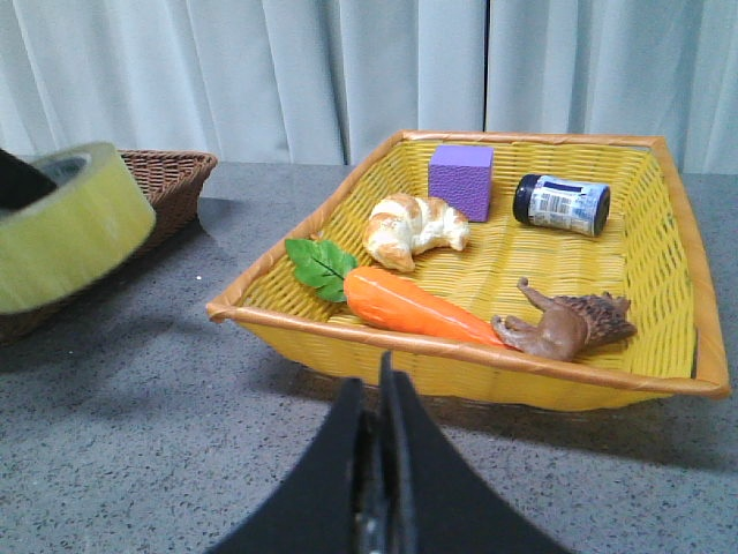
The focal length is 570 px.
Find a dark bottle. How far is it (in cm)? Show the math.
Position in the image: (560, 202)
Edges: (515, 198), (609, 211)
Apparent size = √((609 − 515)² + (211 − 198)²) = 95 px
Actual size ≈ 8.5 cm
Depth = focal length × actual size ÷ apparent size = 570 × 8.5 ÷ 95 = 51.0 cm
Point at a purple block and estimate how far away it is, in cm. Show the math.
Position in the image: (461, 179)
Edges: (429, 181), (491, 184)
Apparent size = √((491 − 429)² + (184 − 181)²) = 62 px
Actual size ≈ 6.1 cm
Depth = focal length × actual size ÷ apparent size = 570 × 6.1 ÷ 62 = 56.1 cm
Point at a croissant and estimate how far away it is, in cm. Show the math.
Position in the image: (411, 225)
Edges: (367, 228), (466, 241)
Apparent size = √((466 − 367)² + (241 − 228)²) = 100 px
Actual size ≈ 9.3 cm
Depth = focal length × actual size ÷ apparent size = 570 × 9.3 ÷ 100 = 53.0 cm
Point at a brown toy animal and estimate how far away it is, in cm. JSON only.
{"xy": [565, 326], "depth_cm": 36.4}
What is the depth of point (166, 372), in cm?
42.0
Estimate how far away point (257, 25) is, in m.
0.755
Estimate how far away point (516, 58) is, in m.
0.686
